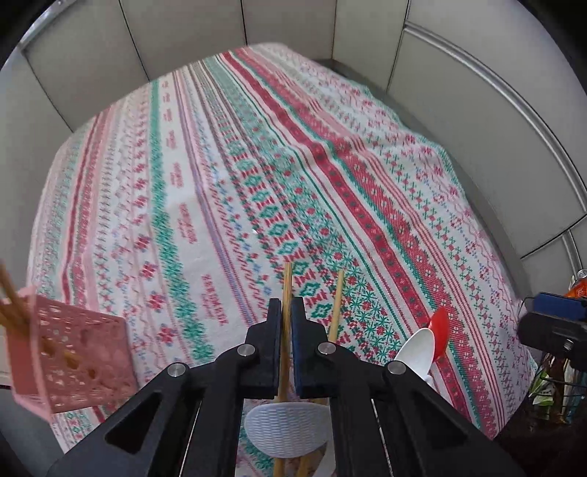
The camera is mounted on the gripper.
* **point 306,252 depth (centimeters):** 17
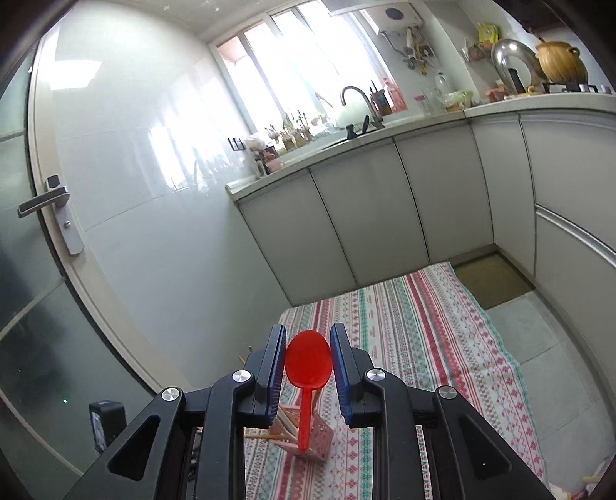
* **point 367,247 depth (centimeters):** 114
